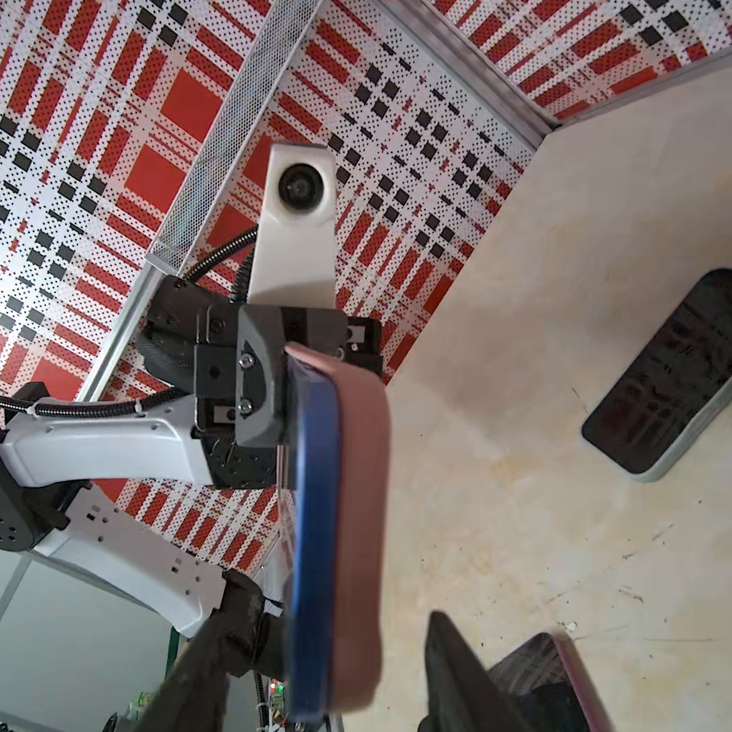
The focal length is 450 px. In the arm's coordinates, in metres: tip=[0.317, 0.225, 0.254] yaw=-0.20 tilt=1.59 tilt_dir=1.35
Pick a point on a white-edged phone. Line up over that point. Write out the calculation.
White-edged phone: pixel (695, 372)
Going straight down, the gripper lands: right of the image
Offset right in the image ~ 0.124 m (measured parallel to the ground, though from here the point appears left of the landing spot)
Offset up in the image ~ 0.210 m
Image right, in the arm's axes = (cos(yaw), sin(yaw)) = (cos(-0.20), sin(-0.20)) = (0.980, -0.199)
Image up, in the arm's axes = (-sin(yaw), cos(yaw)) = (0.199, 0.980)
Move = offset right * image right + offset up * image up = 0.124 * (0.980, -0.199) + 0.210 * (0.199, 0.980) = (0.163, 0.181) m
Target = tip + move = (0.317, 0.225) + (0.163, 0.181) = (0.480, 0.406) m
Length of the move = sqrt(0.163**2 + 0.181**2) = 0.244 m
Lined up to begin with (within 0.02 m)? 0.244 >= 0.02, so no
